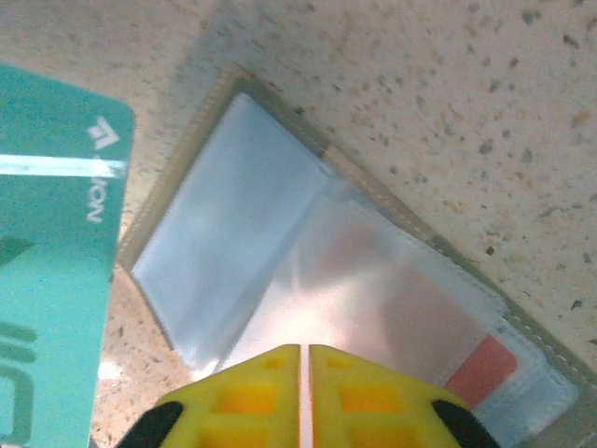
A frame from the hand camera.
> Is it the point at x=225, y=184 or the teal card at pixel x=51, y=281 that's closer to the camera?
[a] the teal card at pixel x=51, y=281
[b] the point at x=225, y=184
[a]
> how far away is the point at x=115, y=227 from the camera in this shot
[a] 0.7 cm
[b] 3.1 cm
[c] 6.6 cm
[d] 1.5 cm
[c]
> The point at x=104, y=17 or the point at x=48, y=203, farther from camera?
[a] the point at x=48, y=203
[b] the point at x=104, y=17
[b]
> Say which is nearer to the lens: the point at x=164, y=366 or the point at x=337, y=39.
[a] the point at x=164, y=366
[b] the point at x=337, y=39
[b]
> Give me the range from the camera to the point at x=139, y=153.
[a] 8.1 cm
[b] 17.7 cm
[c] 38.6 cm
[b]
